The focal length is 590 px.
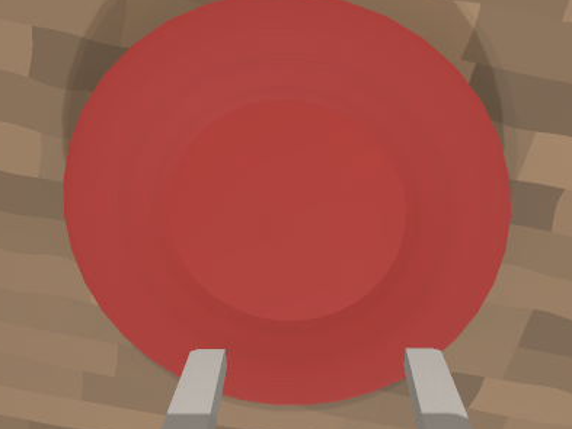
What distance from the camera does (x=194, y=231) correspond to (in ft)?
0.81

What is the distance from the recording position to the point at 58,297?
0.878ft

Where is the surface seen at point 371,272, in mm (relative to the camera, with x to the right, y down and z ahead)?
(37, 25, 248)

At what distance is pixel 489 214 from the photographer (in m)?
0.22

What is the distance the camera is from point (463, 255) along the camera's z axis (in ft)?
0.76

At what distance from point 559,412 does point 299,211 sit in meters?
0.16

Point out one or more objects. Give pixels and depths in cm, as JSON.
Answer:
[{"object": "plate", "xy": [287, 197], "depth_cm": 23.7}]

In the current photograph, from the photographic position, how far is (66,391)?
28.9 centimetres

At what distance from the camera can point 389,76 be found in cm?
20.8

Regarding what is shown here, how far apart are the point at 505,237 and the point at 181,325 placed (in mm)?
140

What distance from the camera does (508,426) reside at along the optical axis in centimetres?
28.0

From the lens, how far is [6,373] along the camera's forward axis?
0.941 feet

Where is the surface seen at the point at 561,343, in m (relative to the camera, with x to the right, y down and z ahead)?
(0.124, 0.059, 0.260)
